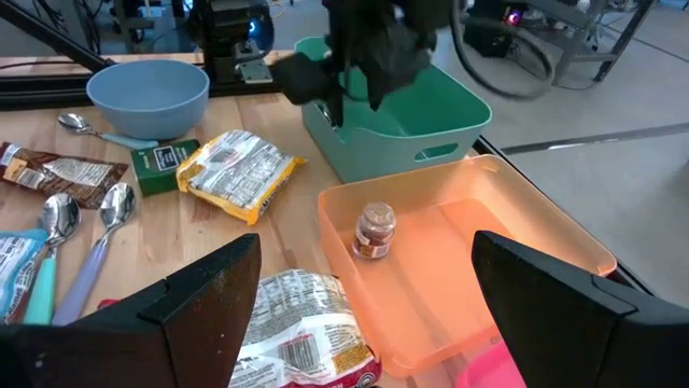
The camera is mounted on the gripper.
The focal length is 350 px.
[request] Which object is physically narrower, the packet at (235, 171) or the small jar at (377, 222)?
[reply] the small jar
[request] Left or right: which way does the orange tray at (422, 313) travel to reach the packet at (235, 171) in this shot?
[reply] left
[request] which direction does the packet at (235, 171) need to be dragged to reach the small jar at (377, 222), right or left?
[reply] right
